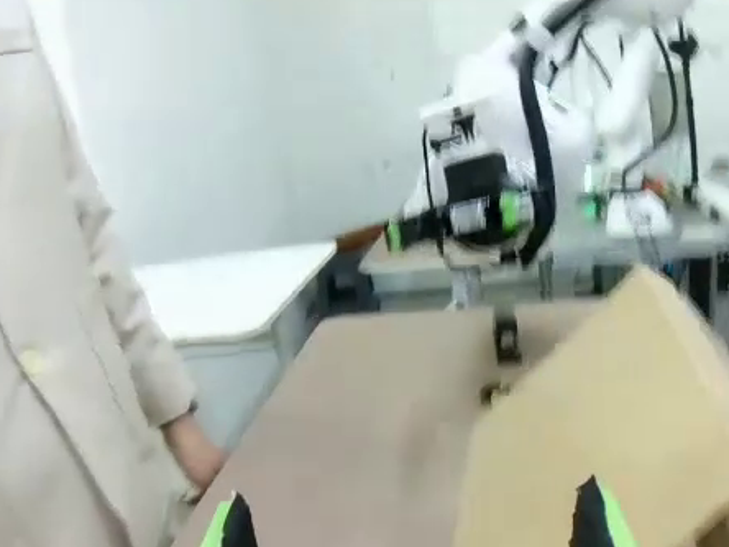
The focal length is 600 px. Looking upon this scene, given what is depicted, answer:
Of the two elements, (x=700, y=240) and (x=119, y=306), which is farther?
(x=700, y=240)

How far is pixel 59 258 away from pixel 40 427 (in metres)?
0.145

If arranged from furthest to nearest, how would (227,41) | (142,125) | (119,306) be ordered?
(227,41), (142,125), (119,306)

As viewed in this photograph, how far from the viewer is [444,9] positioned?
3031mm

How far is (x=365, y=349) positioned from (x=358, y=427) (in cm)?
21.1

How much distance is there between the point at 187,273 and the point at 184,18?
1.414m

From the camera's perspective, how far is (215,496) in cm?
55.7

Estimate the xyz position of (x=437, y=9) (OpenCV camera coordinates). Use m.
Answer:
(0.392, -1.453, 3.038)

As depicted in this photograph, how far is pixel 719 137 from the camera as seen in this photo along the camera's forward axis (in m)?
2.997

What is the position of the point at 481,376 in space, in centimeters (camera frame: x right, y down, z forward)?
(14.3, 12.5, 71.0)

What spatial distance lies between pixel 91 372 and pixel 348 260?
2704mm

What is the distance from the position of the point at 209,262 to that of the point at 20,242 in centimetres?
114.1

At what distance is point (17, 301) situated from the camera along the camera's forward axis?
0.405 metres

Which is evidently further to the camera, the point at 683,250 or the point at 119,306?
the point at 683,250

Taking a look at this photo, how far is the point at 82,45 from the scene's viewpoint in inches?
64.32

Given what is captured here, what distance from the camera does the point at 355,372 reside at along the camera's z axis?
2.567 ft

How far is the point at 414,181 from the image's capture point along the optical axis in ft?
10.871

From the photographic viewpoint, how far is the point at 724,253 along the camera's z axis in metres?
1.646

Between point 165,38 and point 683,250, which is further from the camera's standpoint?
point 165,38

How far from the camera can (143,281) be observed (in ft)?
4.822

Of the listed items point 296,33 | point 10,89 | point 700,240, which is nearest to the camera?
point 10,89

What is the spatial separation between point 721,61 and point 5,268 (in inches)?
142.08

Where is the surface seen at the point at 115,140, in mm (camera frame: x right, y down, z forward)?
(-808, -445, 1805)
